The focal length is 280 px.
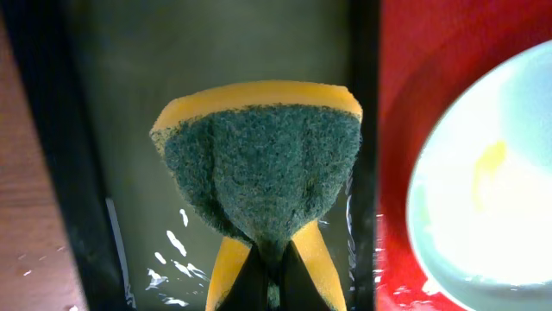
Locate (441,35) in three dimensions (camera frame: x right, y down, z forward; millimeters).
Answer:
(99, -72, 166)

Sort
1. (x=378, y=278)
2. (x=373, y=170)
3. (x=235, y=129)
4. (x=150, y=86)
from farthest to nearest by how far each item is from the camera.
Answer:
(x=378, y=278) → (x=150, y=86) → (x=373, y=170) → (x=235, y=129)

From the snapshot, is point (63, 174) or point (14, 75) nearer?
point (63, 174)

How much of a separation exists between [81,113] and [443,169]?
24.2 cm

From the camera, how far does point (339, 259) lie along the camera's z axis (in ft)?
0.669

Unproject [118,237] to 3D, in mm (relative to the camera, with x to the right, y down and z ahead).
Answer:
(-119, 61, 208)

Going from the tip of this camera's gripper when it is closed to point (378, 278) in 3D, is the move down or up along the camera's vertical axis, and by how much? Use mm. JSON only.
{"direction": "down", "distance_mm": 57}

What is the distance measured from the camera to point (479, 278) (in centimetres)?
19.6

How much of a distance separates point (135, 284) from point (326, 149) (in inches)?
8.48

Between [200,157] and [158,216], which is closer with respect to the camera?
[200,157]

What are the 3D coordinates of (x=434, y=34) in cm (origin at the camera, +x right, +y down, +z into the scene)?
(9.4, -7.3, 16.6)

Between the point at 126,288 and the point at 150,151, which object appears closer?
the point at 150,151

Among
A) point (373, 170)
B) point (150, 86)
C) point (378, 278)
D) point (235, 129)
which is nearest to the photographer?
point (235, 129)

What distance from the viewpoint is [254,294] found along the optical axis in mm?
61

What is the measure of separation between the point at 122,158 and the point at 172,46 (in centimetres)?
8.5

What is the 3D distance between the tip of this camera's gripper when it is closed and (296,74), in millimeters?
117

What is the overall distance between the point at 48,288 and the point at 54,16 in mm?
214

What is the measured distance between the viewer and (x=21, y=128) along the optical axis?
0.658 ft

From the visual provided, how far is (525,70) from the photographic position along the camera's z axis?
167 mm

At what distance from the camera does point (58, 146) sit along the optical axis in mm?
166

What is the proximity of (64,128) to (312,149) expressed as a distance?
17.0cm

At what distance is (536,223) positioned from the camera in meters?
0.188

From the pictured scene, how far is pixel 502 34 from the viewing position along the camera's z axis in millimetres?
164

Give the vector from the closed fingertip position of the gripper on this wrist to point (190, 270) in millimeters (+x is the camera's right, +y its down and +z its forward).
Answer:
(-66, 55, 120)

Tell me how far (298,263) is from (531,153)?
0.629 feet

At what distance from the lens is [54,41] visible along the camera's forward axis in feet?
0.545

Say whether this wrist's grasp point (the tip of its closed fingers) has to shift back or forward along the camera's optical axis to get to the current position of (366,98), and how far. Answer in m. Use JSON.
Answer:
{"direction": "forward", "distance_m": 0.061}
